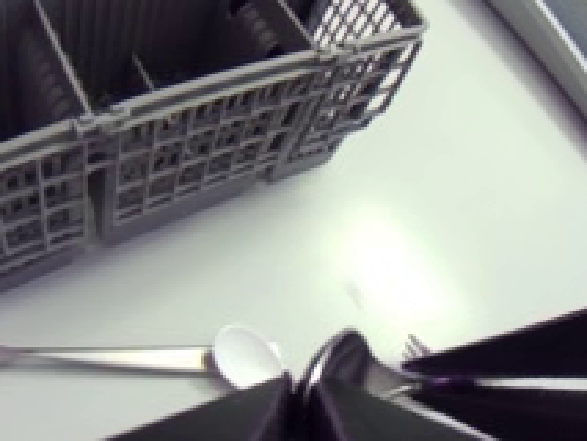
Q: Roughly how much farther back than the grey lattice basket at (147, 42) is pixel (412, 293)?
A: Roughly 5.7 cm farther from the camera.
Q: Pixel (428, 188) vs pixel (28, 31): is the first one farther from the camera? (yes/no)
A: yes
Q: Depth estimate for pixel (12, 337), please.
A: Somewhere near 26.7 cm.
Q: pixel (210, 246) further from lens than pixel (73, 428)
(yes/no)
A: yes
